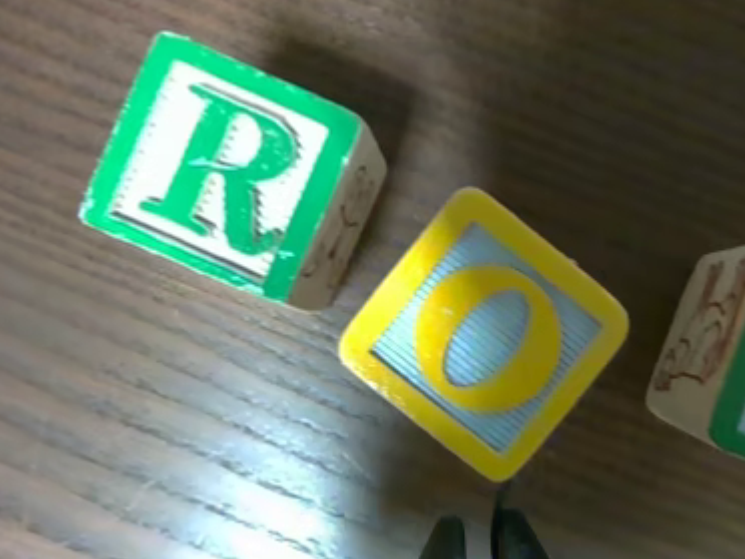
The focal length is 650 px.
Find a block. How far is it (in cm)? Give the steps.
Position in the image: (239, 175)
Opposite edges: (198, 270), (280, 81)
Size in the image = √((280 − 198)² + (270 − 81)²) = 206 px
Actual size ≈ 2.7 cm
Depth = focal length × actual size / size in the image = 650 × 2.7 / 206 = 8.5 cm
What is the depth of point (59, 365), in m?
0.116
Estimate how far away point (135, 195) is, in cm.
8.6
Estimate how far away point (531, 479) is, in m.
0.118
